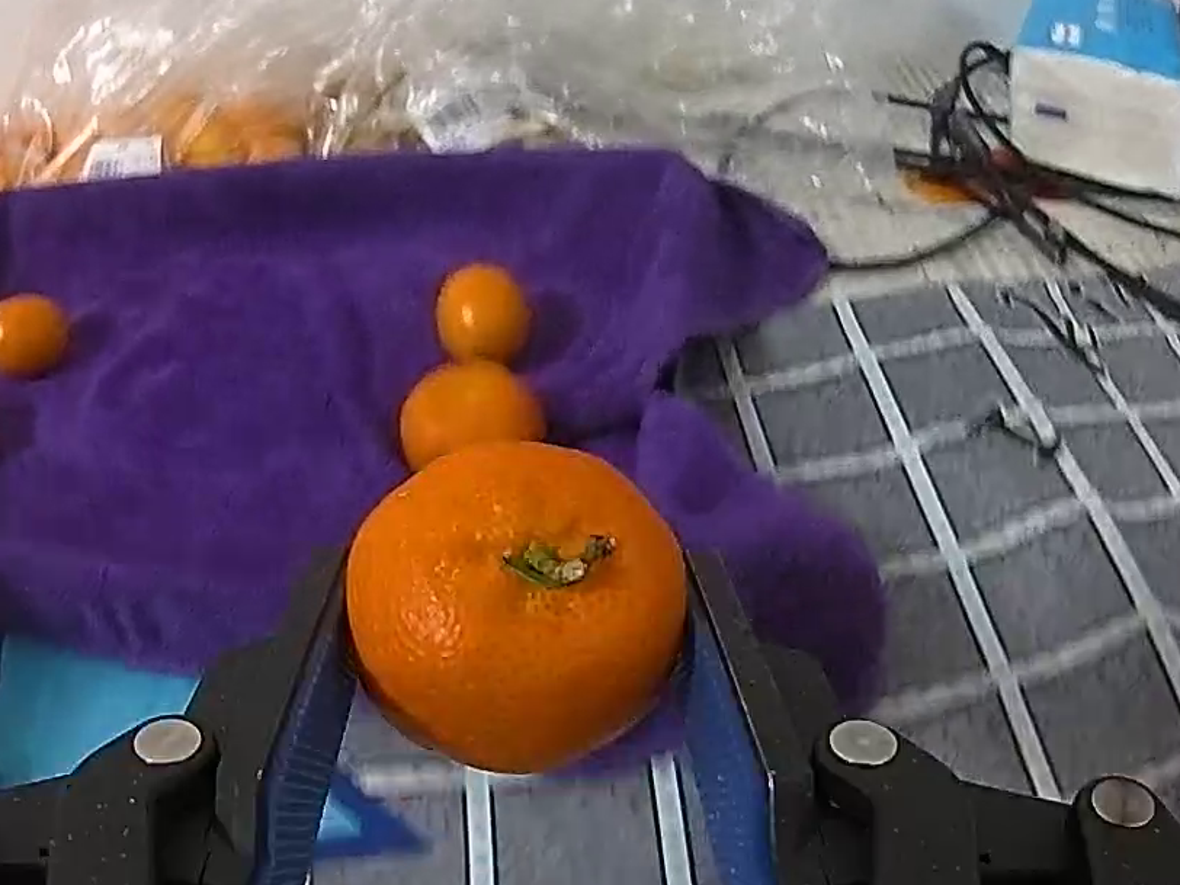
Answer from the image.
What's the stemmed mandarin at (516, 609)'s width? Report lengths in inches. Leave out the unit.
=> 1.5
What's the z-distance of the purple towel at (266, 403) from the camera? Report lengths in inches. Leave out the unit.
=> 11.6
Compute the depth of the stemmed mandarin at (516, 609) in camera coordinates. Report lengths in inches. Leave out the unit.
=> 3.7
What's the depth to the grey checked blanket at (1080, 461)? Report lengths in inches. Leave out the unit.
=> 8.6
